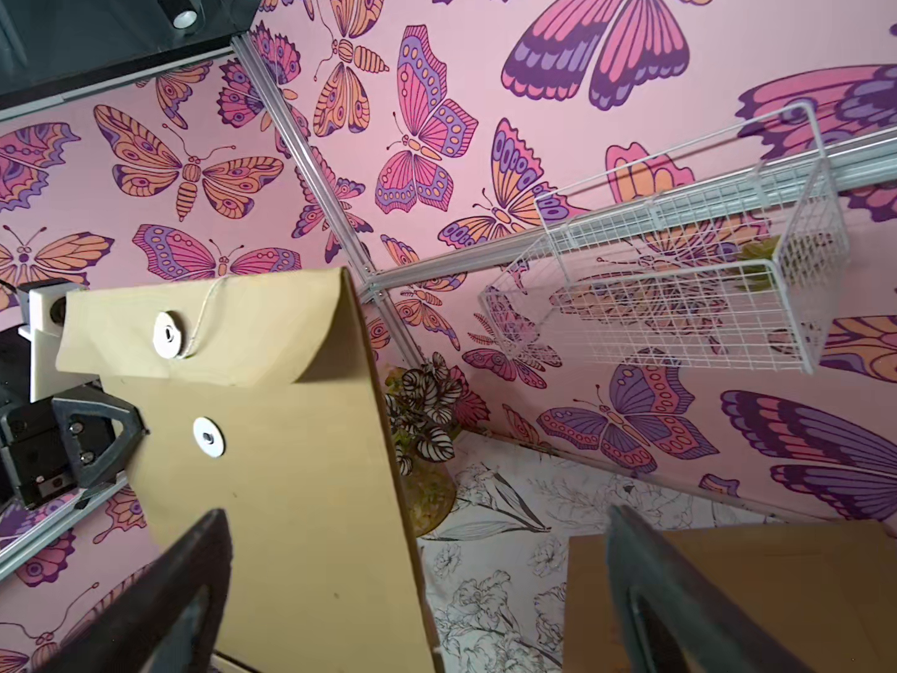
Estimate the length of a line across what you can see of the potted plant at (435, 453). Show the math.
Physical size ≈ 28.3 cm
Endpoints: (418, 367), (447, 514)
Size in pixels = √((447 − 418)² + (514 − 367)²) = 150 px
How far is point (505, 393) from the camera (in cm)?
85.4
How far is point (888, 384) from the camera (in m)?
0.39
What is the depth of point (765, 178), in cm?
35.0
